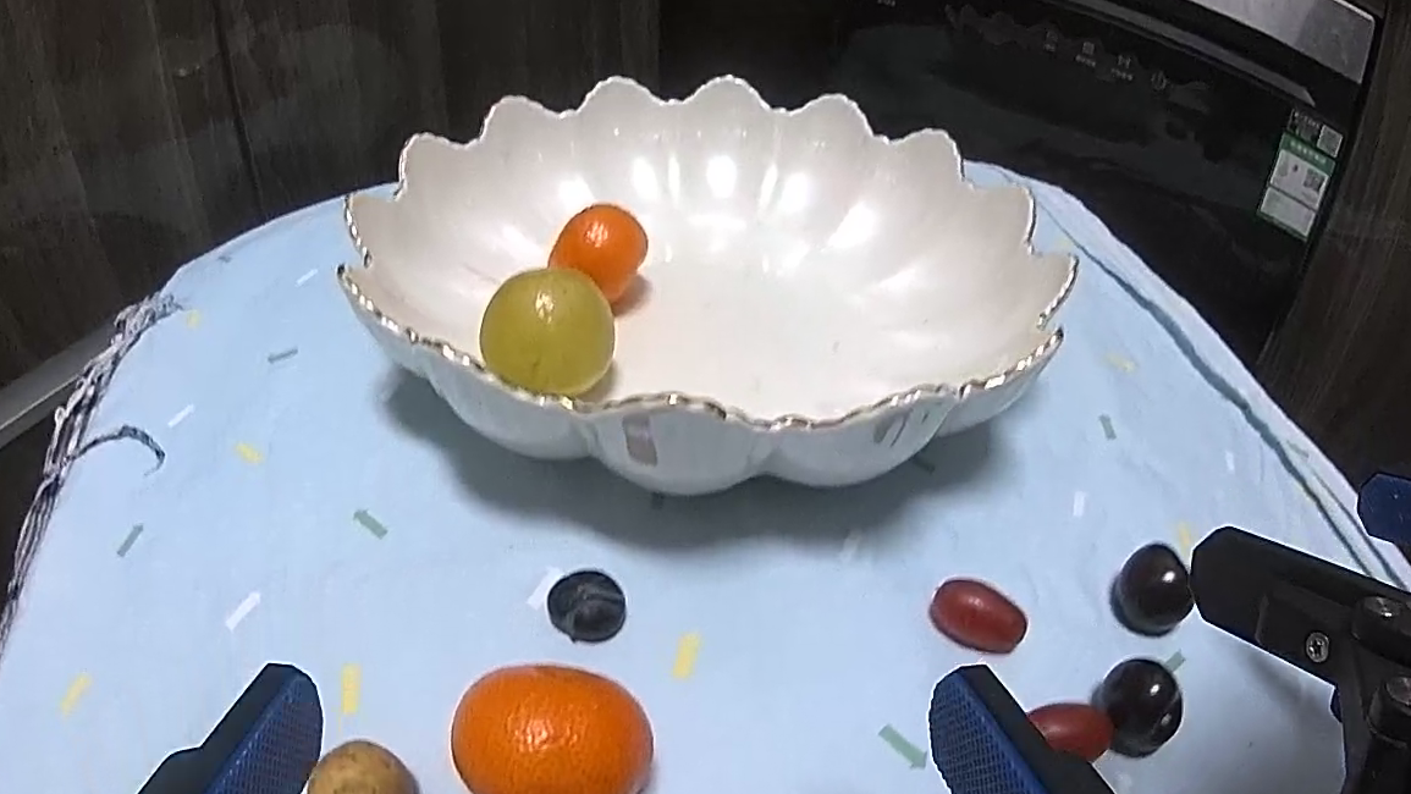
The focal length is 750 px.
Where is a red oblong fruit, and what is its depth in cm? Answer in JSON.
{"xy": [1071, 727], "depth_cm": 16.6}
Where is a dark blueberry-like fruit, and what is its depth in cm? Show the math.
Location: (589, 606)
Endpoints: (547, 607), (626, 607)
Apparent size = 626 - 547 = 79 px
Physical size ~ 2.2 cm
Depth = focal length * physical size / apparent size = 750 * 2.2 / 79 = 20.9 cm
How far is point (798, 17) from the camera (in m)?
0.534
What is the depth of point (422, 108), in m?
0.545
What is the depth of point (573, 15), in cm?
60.3
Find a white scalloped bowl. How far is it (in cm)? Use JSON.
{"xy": [841, 302], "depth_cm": 32.7}
